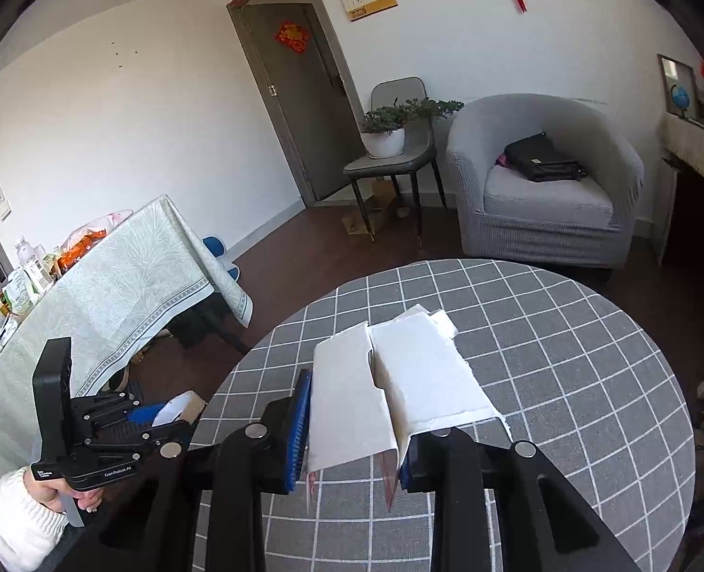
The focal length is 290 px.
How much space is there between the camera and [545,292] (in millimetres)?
265

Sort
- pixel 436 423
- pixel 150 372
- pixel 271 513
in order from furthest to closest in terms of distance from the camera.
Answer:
pixel 150 372 → pixel 271 513 → pixel 436 423

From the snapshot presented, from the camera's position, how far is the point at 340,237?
1776 mm

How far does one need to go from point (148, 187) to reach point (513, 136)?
2086 millimetres

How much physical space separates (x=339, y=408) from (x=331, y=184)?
268.4 centimetres

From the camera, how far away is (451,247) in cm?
132.2

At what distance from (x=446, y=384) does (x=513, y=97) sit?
4.761ft

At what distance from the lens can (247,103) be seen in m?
1.835

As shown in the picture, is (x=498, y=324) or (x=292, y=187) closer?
(x=498, y=324)

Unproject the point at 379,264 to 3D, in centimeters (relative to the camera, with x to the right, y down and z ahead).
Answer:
(13.3, -10.5, 139.0)

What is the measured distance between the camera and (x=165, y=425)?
20.3cm

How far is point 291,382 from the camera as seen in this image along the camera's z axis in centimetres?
27.7

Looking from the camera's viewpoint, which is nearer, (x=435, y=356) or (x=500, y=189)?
(x=435, y=356)

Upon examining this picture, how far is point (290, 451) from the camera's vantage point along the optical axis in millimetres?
69

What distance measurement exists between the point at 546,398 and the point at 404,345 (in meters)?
0.164

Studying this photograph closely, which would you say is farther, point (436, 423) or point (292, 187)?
point (292, 187)

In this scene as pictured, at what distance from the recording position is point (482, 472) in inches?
2.35

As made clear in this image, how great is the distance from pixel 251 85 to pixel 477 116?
1.813 m

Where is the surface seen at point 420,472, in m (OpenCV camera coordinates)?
(0.018, 0.048, 0.062)

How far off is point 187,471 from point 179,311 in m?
0.727

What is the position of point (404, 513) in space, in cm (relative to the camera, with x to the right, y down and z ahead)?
(3.7, 15.3, 14.9)

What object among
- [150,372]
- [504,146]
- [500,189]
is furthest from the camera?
[150,372]

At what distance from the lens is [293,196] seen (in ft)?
7.834
